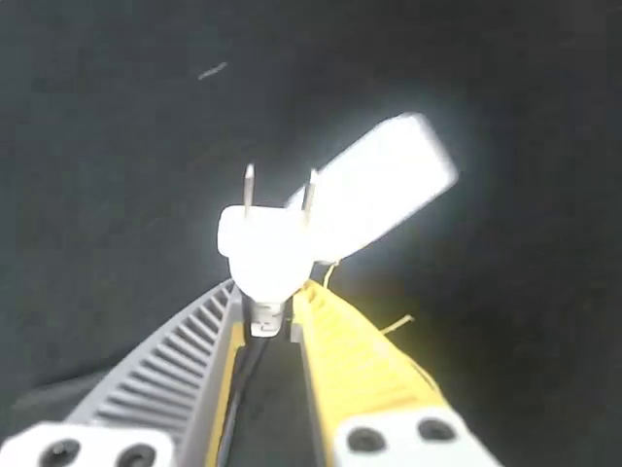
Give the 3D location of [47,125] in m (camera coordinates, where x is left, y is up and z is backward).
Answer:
(0.098, 0.040, -0.172)

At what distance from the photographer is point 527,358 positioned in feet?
0.604

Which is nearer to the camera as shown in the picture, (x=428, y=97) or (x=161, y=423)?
(x=161, y=423)

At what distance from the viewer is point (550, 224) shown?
6.95 inches

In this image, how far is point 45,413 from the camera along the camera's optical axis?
0.618 ft

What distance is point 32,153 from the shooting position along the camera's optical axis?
0.174 m

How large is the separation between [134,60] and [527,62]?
0.488ft

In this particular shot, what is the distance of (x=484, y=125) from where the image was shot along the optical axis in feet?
0.563

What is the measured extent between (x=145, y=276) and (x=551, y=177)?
166 mm

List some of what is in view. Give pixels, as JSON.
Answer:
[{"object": "white two-prong plug", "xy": [260, 250]}, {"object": "white outlet socket", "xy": [377, 190]}]

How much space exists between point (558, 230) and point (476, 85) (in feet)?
0.216

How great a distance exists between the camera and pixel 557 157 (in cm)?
17.3

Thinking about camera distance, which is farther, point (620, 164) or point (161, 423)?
point (620, 164)

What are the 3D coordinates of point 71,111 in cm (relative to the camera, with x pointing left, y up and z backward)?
(8.8, 4.5, -17.2)

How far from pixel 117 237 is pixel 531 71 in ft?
0.569

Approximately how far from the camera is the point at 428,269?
7.08 inches

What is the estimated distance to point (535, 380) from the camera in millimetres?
185
